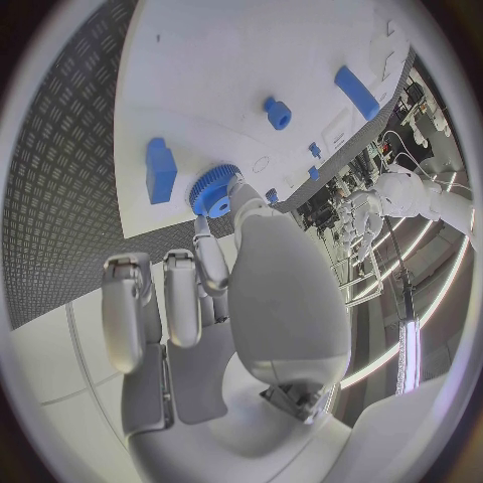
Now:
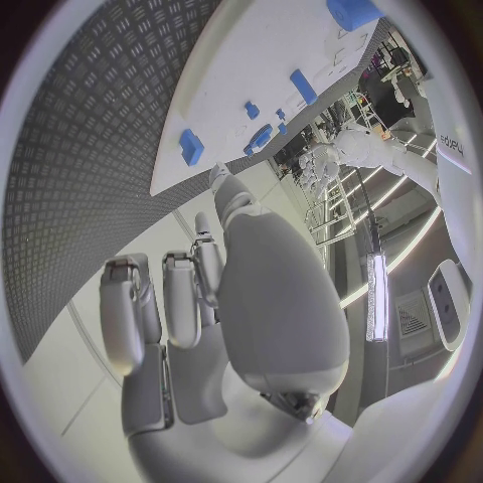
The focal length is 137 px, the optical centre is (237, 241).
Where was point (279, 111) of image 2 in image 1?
[313, 145]
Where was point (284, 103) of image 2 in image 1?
[319, 135]
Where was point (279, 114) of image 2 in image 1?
[312, 150]
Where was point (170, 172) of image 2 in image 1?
[147, 210]
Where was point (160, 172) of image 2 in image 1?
[127, 207]
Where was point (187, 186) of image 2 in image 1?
[187, 233]
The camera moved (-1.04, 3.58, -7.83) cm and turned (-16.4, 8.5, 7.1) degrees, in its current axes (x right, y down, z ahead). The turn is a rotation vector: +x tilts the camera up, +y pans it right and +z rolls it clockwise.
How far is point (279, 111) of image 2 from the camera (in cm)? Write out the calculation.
Match in image 1: (313, 145)
Lens distortion: too large to triangulate
Depth ~ 21.6 cm
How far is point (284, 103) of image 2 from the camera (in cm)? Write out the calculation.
Match in image 1: (319, 135)
Lens distortion: too large to triangulate
Depth ~ 19.5 cm
